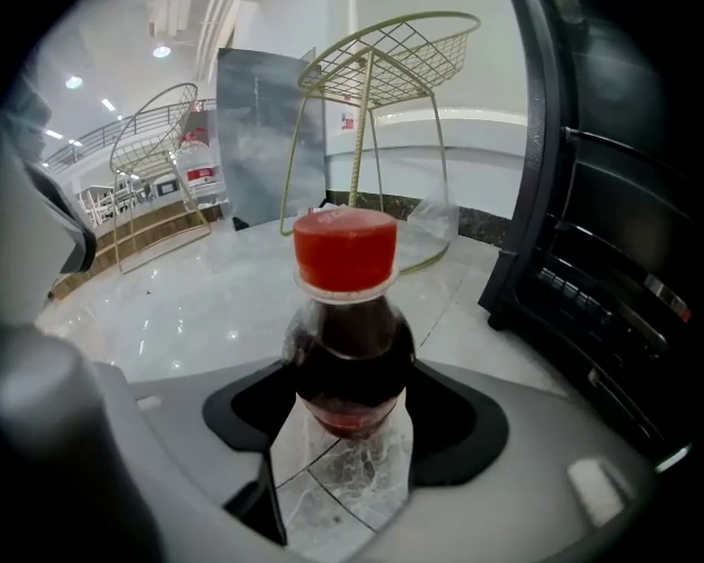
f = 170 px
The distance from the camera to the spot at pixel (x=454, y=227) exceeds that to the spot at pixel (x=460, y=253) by 6.8 centimeters.
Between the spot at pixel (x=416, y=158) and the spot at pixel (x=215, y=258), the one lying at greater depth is the spot at pixel (x=416, y=158).
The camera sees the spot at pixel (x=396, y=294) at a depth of 26.7 centimeters.
